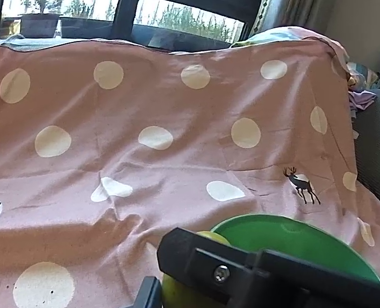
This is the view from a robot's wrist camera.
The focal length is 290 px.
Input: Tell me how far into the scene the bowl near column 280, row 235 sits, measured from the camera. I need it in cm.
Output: It's about 31.7 centimeters away.
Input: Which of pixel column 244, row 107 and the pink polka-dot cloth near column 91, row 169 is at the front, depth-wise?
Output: I'd say the pink polka-dot cloth near column 91, row 169.
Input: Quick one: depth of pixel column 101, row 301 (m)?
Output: The camera is 0.245 meters from pixel column 101, row 301.
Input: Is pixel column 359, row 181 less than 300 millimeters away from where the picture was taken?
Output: nope
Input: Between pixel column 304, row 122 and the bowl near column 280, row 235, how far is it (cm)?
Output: Roughly 38.7 centimeters.
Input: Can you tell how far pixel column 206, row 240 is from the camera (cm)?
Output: Somewhere near 9.1 centimeters.
